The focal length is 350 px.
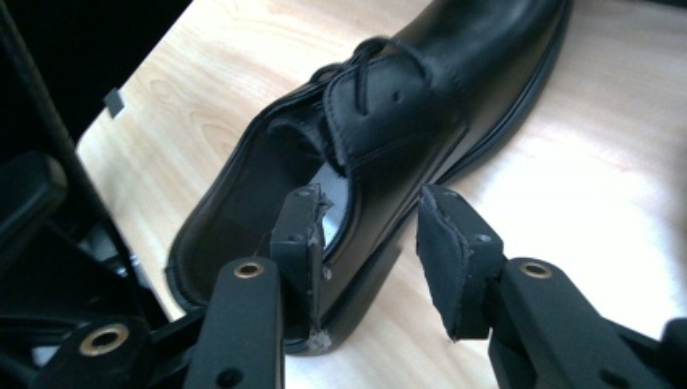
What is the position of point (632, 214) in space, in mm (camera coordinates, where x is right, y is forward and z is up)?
(143, 172, -10)

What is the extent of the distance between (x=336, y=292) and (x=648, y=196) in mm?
161

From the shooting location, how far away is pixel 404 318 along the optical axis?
199mm

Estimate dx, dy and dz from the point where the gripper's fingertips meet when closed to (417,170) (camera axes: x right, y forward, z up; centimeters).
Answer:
(2.4, 4.1, 1.7)

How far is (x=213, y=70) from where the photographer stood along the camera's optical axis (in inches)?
14.20

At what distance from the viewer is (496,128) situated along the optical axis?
0.655 feet

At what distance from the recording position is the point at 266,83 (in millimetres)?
319

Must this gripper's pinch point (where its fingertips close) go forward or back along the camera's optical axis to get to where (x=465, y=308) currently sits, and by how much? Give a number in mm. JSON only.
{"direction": "back", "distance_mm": 34}

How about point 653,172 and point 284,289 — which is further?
point 653,172

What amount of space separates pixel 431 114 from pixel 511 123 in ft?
0.25

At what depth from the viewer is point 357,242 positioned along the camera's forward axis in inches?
5.86

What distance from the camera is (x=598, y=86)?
200 mm

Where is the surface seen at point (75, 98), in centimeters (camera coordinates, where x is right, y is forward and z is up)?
(-34.4, 44.9, 12.3)

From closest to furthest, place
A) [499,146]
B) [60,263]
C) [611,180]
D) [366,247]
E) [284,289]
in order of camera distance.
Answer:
[284,289] → [366,247] → [611,180] → [499,146] → [60,263]

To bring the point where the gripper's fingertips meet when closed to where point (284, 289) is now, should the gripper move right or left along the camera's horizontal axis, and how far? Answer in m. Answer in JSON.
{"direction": "left", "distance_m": 0.021}

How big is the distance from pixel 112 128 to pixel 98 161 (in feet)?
0.13

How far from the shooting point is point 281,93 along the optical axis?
306mm

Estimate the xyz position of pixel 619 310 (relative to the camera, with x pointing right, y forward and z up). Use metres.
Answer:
(0.128, 0.162, -0.054)

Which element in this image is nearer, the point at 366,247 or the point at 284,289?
the point at 284,289

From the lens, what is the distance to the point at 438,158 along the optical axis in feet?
0.53

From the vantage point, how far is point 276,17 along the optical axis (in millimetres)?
349

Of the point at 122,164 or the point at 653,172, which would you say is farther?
the point at 122,164

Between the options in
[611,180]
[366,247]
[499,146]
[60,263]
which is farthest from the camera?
[60,263]

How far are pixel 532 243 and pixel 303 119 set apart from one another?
0.14 metres

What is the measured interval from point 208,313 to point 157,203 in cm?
30.1

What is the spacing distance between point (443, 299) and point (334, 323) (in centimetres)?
11.5

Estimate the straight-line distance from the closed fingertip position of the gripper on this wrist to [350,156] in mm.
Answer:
29
